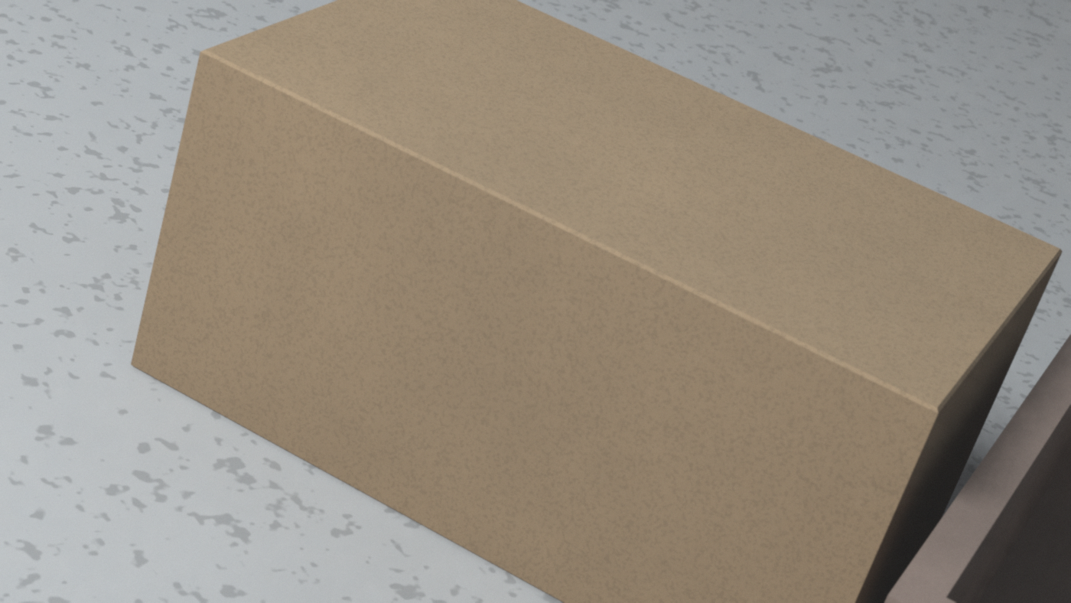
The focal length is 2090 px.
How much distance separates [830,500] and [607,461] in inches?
2.27

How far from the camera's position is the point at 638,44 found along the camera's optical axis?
91.2 centimetres

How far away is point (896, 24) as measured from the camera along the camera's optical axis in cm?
104.1

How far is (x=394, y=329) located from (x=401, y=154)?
0.154ft

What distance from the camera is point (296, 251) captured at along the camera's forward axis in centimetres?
54.1

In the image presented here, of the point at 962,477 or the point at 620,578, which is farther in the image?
the point at 962,477

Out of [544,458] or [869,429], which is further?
[544,458]

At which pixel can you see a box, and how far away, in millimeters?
(578, 305), 509 millimeters

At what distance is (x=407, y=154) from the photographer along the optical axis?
0.517 m

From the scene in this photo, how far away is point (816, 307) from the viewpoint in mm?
504

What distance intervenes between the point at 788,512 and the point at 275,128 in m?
0.161

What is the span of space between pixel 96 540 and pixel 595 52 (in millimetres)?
207

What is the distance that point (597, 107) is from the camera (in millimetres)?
575

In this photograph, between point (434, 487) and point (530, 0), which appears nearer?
point (434, 487)

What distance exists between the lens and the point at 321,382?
551mm

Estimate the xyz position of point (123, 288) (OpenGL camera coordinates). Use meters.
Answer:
(-0.121, 0.004, -0.614)

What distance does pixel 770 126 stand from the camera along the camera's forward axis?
1.963 ft

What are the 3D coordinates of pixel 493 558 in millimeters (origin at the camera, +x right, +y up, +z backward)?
(-11, -67, -544)
